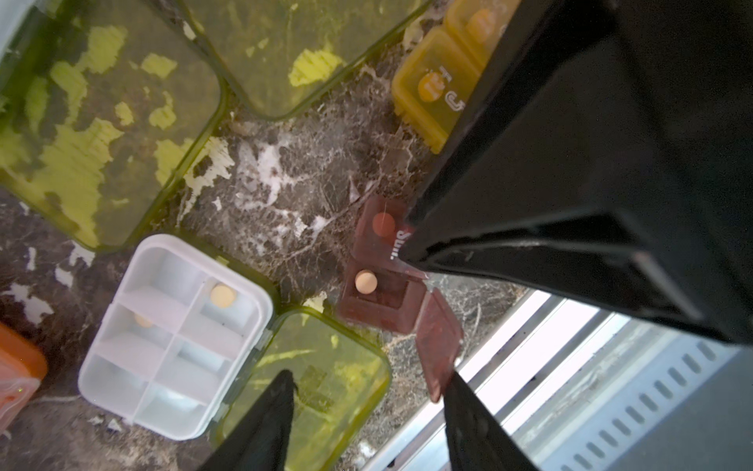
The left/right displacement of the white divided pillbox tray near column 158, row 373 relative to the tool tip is 9.9 centimeters to the left.
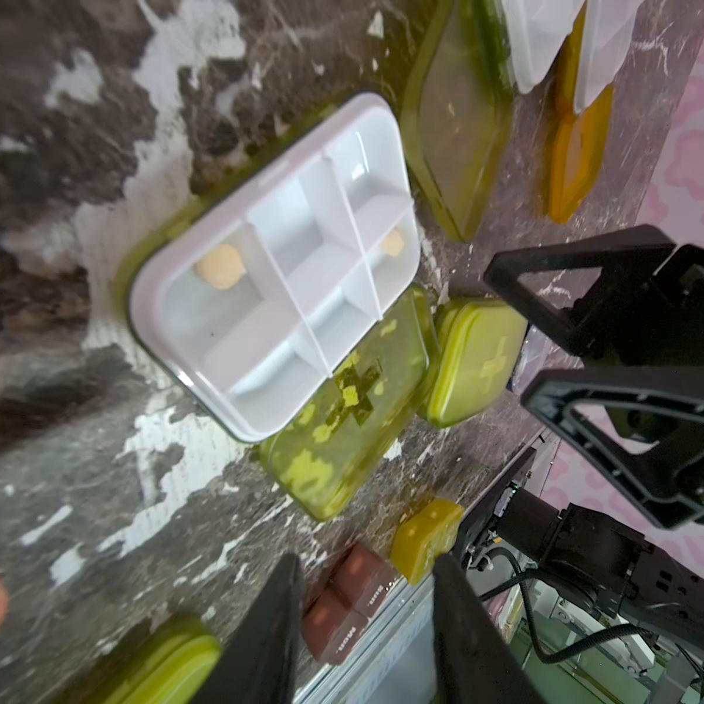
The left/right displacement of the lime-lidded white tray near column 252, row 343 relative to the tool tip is 3.1 centimeters to the left.
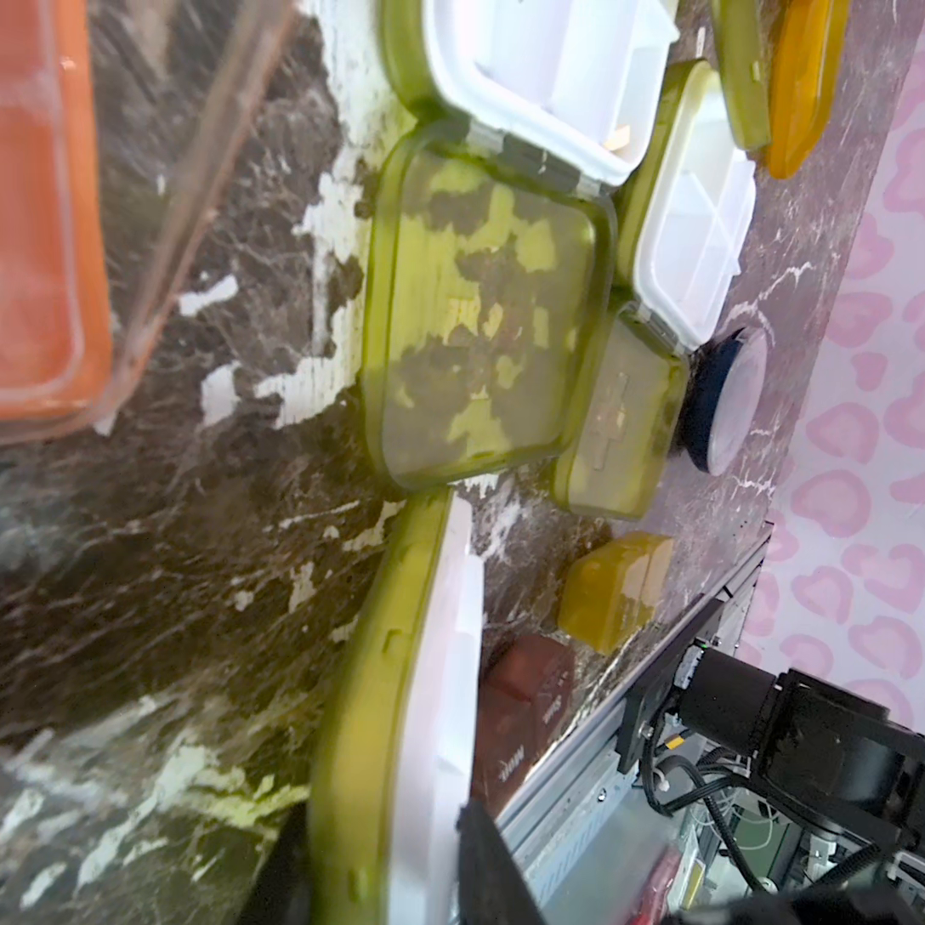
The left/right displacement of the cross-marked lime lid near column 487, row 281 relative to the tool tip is 2.6 centimeters to the right.
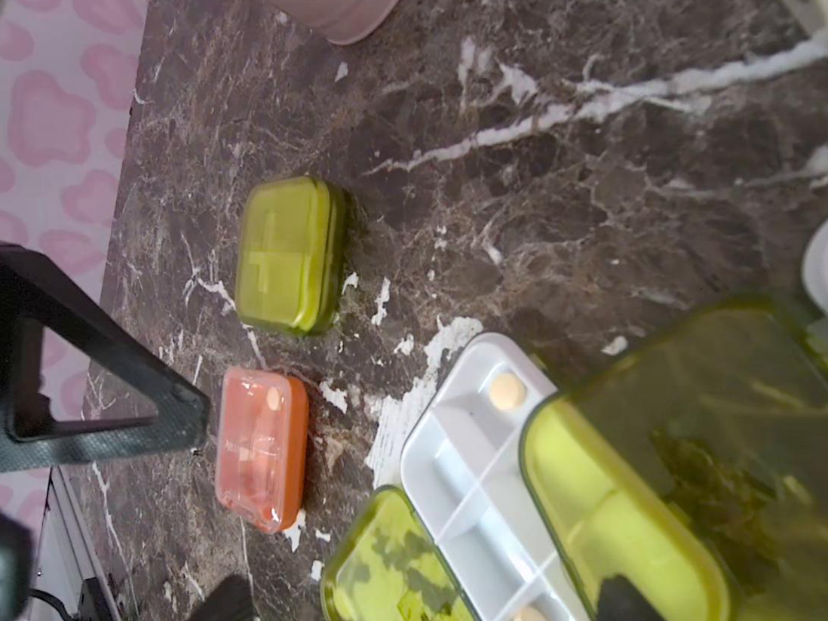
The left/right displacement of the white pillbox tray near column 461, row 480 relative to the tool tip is 1.3 centimeters to the right.
